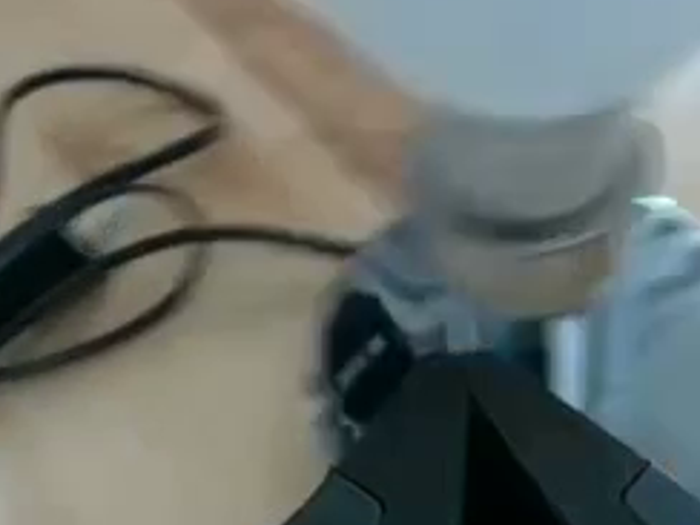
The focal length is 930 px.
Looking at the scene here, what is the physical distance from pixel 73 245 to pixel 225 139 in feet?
0.176

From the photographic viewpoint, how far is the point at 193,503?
0.214m

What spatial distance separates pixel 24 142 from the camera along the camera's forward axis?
11.76 inches

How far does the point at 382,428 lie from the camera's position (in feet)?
0.279

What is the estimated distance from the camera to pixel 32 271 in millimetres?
259

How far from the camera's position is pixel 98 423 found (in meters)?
0.231

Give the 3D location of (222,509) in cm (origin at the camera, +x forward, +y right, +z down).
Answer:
(21.1, -2.8, 5.5)

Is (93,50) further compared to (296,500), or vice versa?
(93,50)

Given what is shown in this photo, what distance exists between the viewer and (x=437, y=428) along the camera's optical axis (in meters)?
0.085

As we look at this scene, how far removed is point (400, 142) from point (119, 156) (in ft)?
0.282

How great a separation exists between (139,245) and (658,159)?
0.141 m

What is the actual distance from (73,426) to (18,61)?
14.9 centimetres

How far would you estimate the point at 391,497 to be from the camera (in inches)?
2.81

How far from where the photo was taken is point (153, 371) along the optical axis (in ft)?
0.779

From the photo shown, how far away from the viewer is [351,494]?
0.237ft

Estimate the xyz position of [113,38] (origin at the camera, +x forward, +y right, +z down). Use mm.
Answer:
(321, -80, -76)

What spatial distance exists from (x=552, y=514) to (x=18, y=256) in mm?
211

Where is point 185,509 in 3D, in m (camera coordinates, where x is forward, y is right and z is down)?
(0.213, -0.037, 0.055)

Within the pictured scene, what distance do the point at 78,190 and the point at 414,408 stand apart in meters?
0.205
